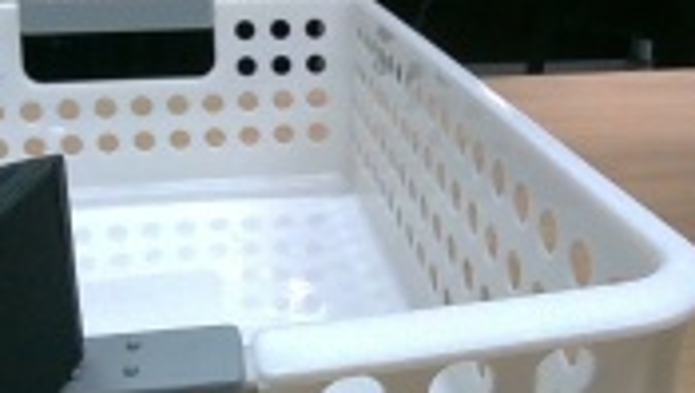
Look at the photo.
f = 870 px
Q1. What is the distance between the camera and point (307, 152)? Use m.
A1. 0.389 metres

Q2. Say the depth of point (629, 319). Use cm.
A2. 11.2 centimetres

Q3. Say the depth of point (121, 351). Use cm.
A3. 9.1 centimetres

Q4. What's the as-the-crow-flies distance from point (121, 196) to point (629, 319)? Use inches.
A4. 11.8 inches

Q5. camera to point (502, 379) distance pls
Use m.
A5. 0.118 metres

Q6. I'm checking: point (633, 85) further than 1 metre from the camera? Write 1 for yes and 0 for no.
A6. 0

